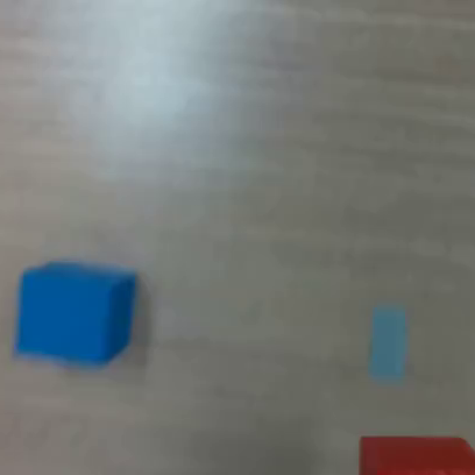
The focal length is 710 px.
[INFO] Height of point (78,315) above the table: 1 in
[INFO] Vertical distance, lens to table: 9 in
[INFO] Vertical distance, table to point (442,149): 0 in
